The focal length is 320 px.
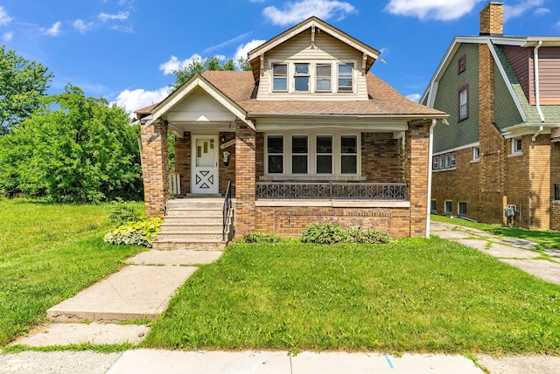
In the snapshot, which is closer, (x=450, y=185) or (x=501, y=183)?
(x=501, y=183)

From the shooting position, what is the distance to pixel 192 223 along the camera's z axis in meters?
9.37

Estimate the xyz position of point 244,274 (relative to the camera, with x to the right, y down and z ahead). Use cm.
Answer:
(-65, 162, 589)

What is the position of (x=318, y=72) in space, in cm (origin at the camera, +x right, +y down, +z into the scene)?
(139, -409, 1141)

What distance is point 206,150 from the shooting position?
40.5 ft

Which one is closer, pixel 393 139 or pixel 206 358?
pixel 206 358

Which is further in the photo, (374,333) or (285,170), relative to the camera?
(285,170)

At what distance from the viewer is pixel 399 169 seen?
11.9m

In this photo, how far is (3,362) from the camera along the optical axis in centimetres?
323

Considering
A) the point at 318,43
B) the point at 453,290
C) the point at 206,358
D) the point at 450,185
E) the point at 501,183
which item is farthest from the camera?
the point at 450,185

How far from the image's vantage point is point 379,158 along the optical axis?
11.9m

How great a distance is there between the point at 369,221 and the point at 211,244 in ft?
16.0

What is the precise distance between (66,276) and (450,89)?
19.9m

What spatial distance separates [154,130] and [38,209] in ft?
35.4

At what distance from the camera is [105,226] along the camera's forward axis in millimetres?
11812

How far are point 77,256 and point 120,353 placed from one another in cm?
488

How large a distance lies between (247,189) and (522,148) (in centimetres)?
1095

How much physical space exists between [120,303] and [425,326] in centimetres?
409

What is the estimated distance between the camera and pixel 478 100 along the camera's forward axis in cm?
1535

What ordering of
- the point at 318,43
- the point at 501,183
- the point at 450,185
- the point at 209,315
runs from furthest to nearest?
1. the point at 450,185
2. the point at 501,183
3. the point at 318,43
4. the point at 209,315

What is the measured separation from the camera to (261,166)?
12.0m

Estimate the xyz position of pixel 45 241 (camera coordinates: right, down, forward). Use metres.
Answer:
(-6.97, 1.62, 9.45)

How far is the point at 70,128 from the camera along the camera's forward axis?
63.2ft
